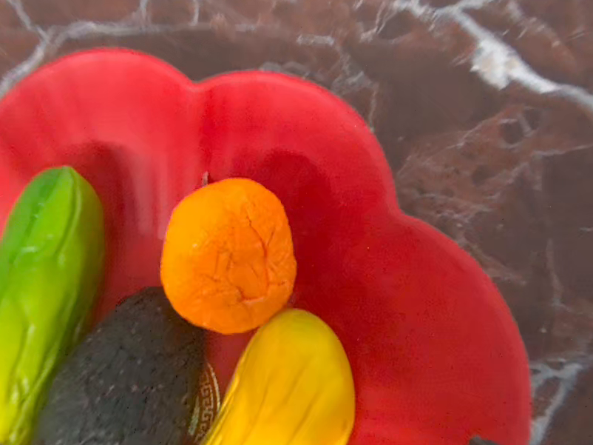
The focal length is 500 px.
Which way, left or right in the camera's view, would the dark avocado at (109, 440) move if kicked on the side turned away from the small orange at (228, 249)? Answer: Right.
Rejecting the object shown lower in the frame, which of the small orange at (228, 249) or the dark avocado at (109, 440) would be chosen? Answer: The small orange.
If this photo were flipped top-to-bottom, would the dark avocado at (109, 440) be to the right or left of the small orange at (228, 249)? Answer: Left.
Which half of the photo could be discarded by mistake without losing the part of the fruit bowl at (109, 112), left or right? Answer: Right.
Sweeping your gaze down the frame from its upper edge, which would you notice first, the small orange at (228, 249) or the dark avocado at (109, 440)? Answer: The small orange.
